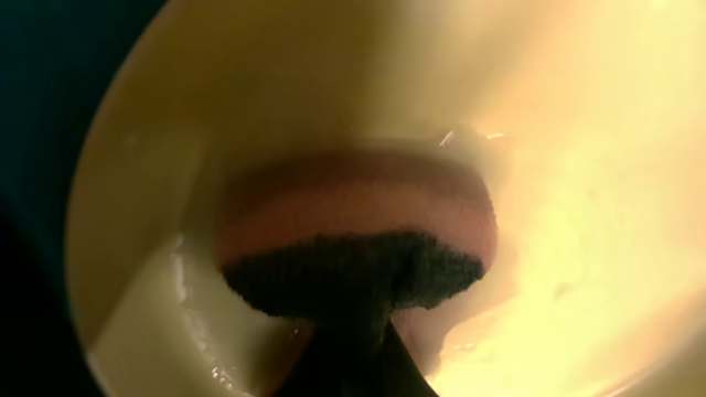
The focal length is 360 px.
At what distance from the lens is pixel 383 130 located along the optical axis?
0.233 feet

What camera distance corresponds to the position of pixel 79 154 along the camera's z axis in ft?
0.21

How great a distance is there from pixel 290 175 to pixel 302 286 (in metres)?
0.02

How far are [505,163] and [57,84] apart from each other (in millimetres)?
86

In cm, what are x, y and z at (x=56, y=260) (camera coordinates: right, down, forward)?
(-6.2, 1.3, 7.4)

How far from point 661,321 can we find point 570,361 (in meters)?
0.03

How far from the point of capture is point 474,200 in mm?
79

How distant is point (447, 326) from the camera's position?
10.1 cm

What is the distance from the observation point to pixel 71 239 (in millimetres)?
72

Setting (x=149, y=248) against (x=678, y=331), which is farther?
(x=678, y=331)

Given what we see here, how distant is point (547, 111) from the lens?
2.80 inches

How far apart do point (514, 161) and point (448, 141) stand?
16mm

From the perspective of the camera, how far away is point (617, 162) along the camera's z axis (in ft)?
0.26

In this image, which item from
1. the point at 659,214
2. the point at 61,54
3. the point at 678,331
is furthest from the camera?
the point at 678,331

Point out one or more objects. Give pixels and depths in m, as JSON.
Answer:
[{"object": "sponge", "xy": [353, 221], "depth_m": 0.072}]

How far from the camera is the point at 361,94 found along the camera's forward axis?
2.61 inches

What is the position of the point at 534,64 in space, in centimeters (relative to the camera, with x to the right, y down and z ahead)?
(3.3, -2.5, 6.6)

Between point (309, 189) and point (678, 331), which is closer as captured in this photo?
point (309, 189)
